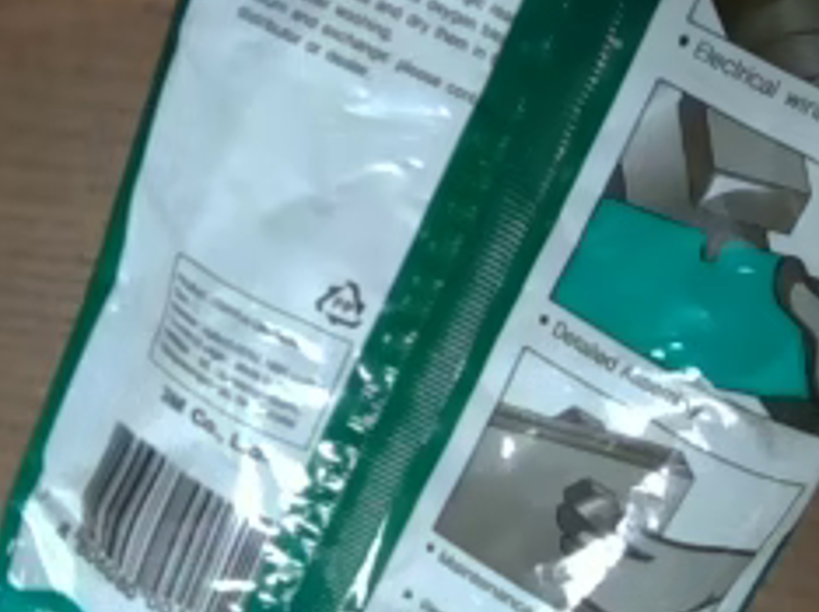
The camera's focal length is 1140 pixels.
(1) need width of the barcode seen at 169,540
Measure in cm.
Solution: Close to 3.6 cm.
